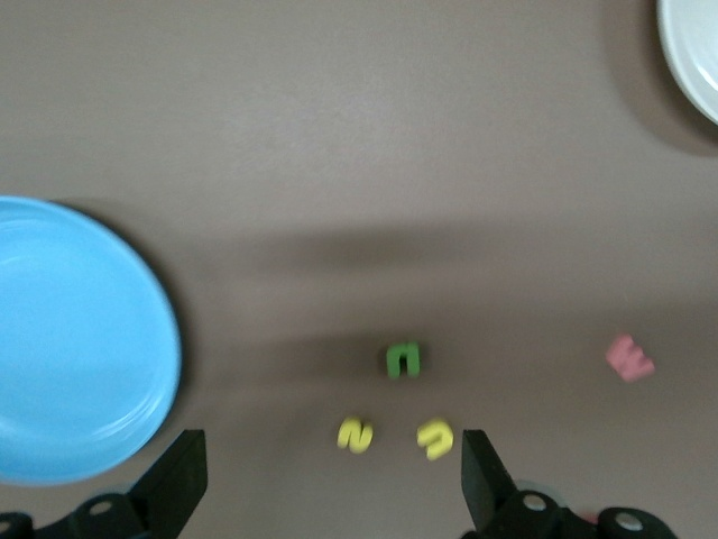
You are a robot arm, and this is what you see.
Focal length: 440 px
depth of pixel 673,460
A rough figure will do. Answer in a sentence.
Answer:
The depth is 356 mm.
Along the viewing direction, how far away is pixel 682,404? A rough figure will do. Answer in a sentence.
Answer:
I'd say 345 mm.
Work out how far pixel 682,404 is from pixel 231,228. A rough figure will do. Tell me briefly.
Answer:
Roughly 375 mm.
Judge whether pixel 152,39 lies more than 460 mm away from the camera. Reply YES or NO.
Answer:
NO
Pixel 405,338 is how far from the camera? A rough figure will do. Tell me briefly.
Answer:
322 mm or so.
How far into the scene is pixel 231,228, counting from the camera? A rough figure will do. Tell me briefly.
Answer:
Roughly 299 mm from the viewpoint.
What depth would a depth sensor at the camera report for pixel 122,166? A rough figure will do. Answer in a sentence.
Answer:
I'd estimate 287 mm.
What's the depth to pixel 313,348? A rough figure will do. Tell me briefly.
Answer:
Maybe 320 mm.
